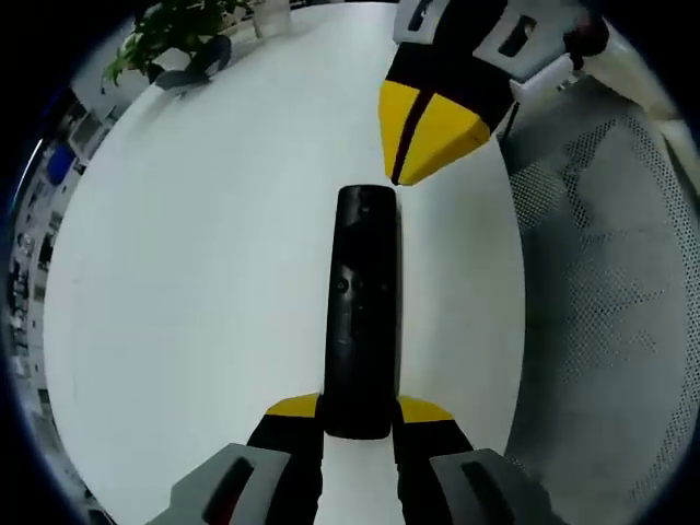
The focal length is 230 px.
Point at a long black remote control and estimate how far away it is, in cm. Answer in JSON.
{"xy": [358, 399], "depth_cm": 11.6}
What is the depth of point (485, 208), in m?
0.154
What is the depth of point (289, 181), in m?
0.161
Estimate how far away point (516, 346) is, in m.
0.131
